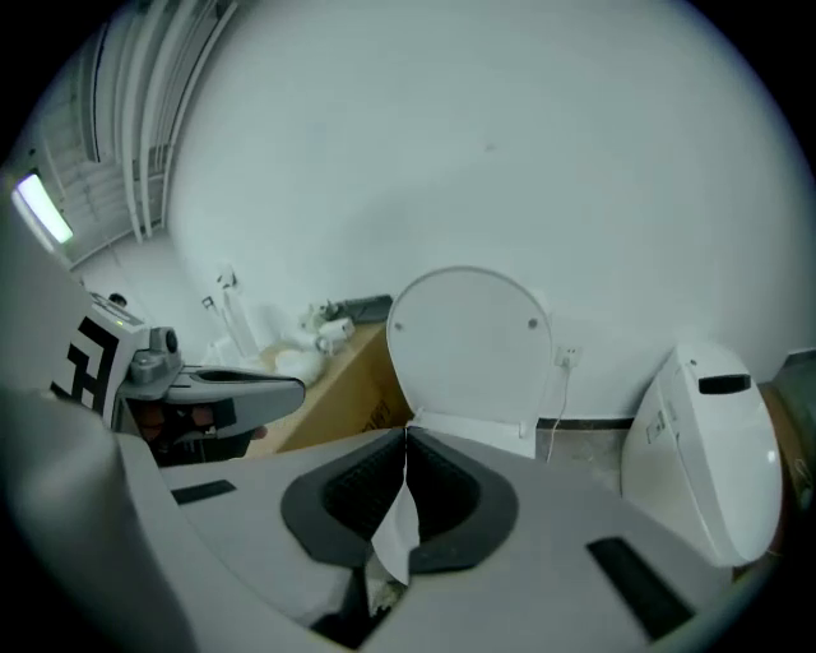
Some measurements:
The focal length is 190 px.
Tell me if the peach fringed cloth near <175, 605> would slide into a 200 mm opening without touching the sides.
I can't answer that: there isn't a peach fringed cloth in the photo.

